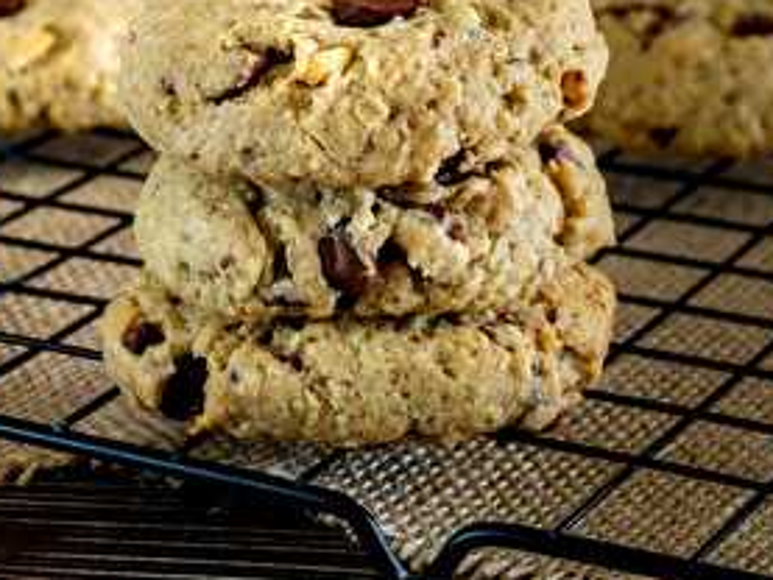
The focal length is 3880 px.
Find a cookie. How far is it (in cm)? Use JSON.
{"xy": [361, 366], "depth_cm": 58.7}
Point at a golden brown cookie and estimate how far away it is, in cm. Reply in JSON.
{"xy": [364, 54], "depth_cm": 58.1}
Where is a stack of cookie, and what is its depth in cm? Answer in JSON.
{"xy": [366, 193], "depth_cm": 58.3}
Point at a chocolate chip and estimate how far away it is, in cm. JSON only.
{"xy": [378, 1], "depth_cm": 59.5}
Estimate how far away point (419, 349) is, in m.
0.588
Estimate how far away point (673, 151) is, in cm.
70.9
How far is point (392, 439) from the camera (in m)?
0.593
